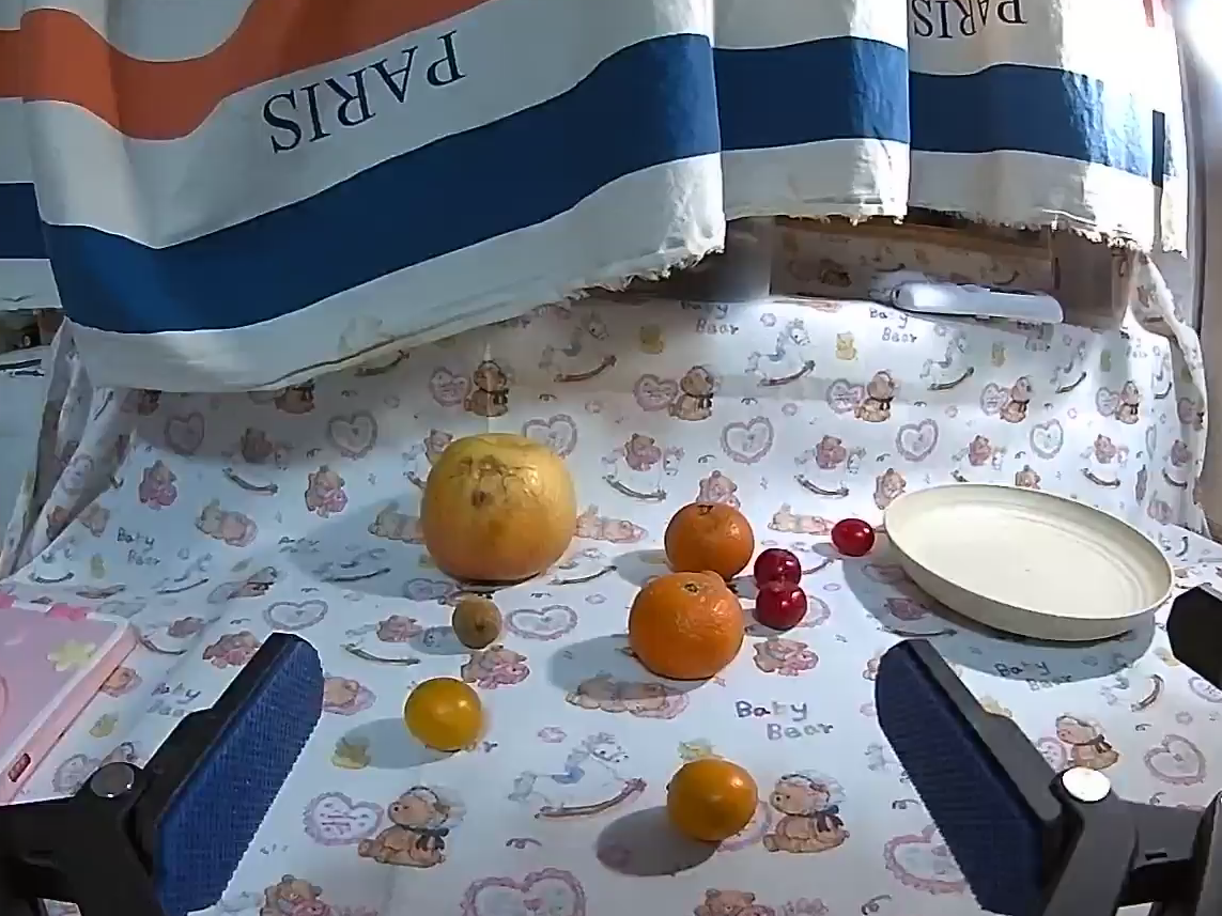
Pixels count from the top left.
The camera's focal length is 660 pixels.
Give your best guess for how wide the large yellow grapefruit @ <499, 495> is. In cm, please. Best guess: 8.3 centimeters.
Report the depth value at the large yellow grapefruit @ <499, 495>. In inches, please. It's about 13.1 inches away.
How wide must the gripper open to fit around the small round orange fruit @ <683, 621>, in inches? Something like 1.9 inches.
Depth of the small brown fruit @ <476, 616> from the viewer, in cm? 29.4 centimeters, roughly.
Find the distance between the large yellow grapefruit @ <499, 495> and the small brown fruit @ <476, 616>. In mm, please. They're about 66 millimeters apart.
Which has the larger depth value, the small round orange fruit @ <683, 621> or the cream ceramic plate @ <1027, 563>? My answer is the cream ceramic plate.
